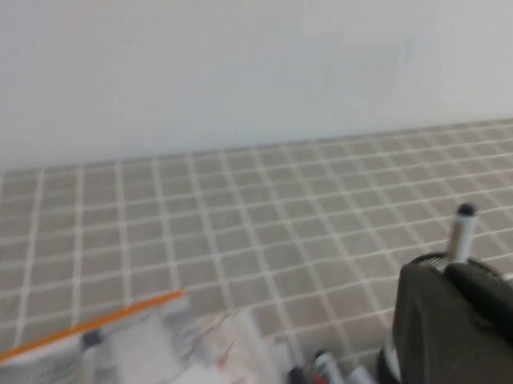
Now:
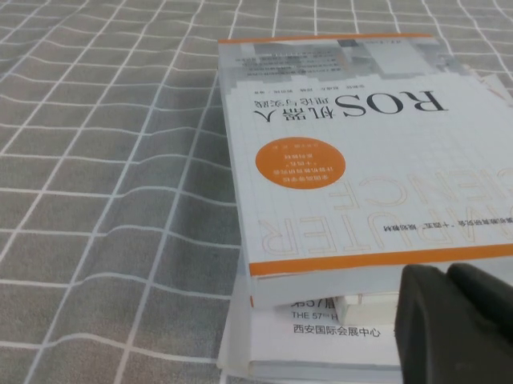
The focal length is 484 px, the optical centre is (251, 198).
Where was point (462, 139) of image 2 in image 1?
out of view
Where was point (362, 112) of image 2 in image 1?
out of view
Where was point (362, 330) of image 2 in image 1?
out of view
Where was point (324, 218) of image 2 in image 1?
out of view
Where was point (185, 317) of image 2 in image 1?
out of view
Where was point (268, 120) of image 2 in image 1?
out of view
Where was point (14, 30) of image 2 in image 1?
out of view
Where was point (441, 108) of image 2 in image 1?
out of view
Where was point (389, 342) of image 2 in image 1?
out of view
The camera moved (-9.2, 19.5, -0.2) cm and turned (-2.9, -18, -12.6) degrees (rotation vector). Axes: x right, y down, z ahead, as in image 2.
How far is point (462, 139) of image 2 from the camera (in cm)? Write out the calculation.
Match in image 1: out of view, so can't triangulate
Depth ≈ 29.9 cm
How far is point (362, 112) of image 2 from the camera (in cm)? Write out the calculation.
Match in image 1: out of view, so can't triangulate
Depth ≈ 32.3 cm
